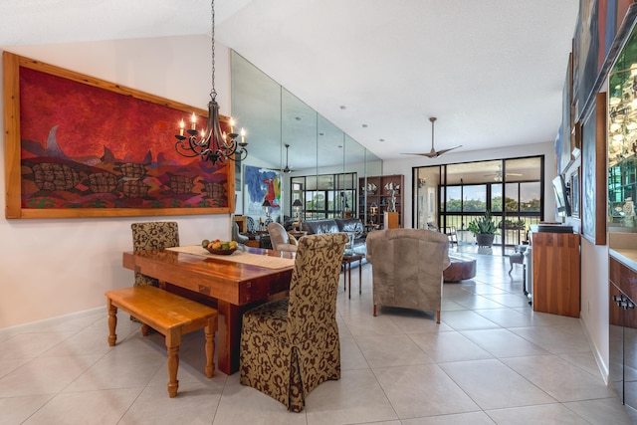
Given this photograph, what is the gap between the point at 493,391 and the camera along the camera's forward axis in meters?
1.81

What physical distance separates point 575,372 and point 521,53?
3.60 meters

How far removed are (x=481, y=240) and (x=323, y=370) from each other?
23.3 feet

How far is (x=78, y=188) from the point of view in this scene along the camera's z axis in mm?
2896

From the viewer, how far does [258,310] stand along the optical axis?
1.93m

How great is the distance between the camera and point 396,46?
3684mm

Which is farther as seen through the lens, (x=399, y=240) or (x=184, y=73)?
(x=184, y=73)

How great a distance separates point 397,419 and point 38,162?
3.64 metres

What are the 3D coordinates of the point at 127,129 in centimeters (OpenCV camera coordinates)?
(-219, -95, 324)

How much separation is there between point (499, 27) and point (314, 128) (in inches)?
155

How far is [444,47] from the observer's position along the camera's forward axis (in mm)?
3605

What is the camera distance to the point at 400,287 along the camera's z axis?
3.03 m

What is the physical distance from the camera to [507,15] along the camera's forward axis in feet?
9.77

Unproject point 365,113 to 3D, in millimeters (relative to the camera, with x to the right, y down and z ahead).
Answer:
(1008, -2102, 6012)

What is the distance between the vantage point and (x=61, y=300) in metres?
2.86

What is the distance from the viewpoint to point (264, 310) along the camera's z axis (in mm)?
1921

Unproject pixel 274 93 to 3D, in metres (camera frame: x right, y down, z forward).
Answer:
(-0.83, -2.23, 5.27)

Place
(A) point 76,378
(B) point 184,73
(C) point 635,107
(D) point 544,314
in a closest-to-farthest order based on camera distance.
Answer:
(C) point 635,107, (A) point 76,378, (D) point 544,314, (B) point 184,73

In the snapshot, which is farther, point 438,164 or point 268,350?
point 438,164

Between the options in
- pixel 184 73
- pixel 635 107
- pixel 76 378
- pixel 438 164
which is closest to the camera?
pixel 635 107

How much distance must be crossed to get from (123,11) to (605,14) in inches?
147

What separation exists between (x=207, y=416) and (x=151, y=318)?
711mm
